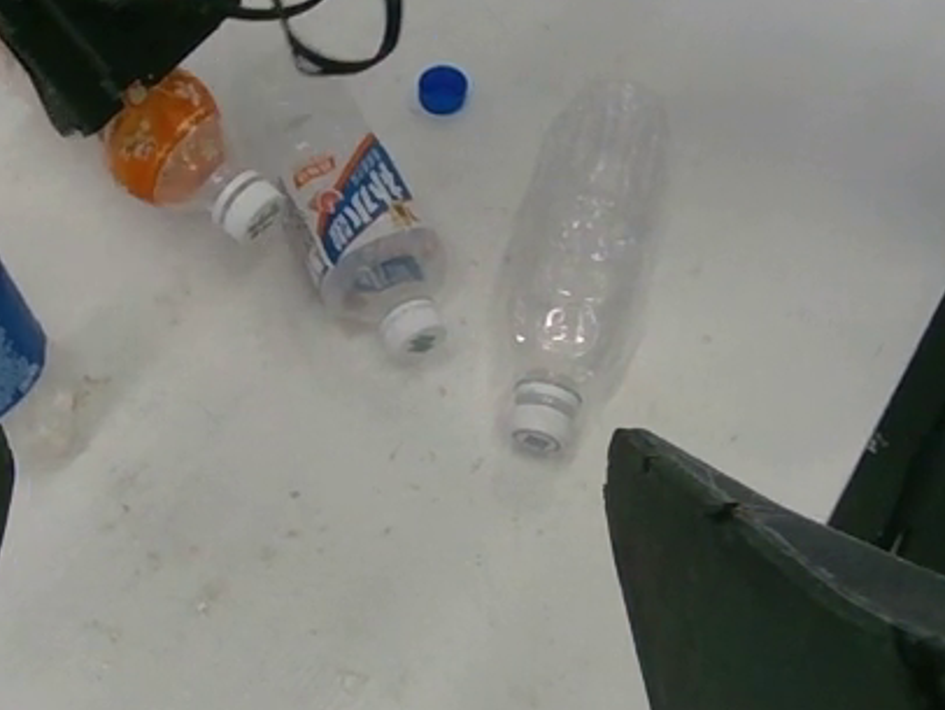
**Question:** To carry something from the white cap at <408, 329> over to the plain bottle at <587, 219>, which direction in the camera image does the arm travel, left or right?
**Answer:** Right

**Question:** Measuring horizontal pixel position from the image's left edge, is the plain bottle at <587, 219> farther from that edge than the blue cap at <443, 84>?
**Answer:** Yes

**Question:** With x increasing rightward in the image, would sorting the list [the orange bottle at <175, 168>, the blue cap at <443, 84>] by ascending x leave it unchanged?
**Answer:** Yes

**Question:** If the orange bottle at <175, 168> slid into the white cap at <408, 329>, which way would the white cap at <408, 329> get knocked from the camera's view, left or right?
**Answer:** Right

